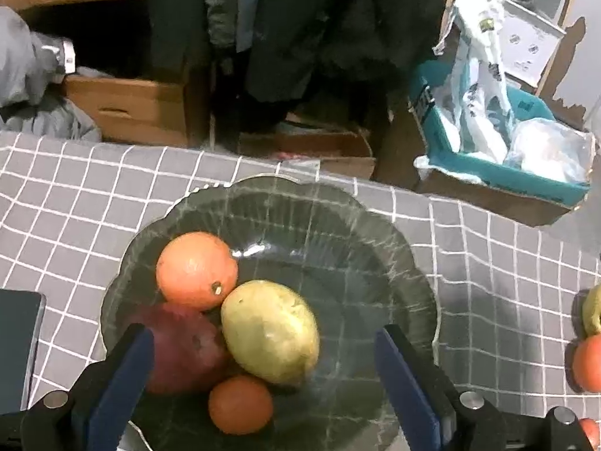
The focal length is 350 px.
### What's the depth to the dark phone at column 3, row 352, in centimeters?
approx. 23.6 cm

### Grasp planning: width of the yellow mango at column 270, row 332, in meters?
approx. 0.077 m

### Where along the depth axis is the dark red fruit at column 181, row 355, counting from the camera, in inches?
approx. 8.2 in

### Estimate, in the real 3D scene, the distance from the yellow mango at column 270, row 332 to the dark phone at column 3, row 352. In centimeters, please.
approx. 23.7 cm

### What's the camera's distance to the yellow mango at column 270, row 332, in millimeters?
approx. 220 mm

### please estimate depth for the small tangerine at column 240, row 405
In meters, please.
approx. 0.210 m

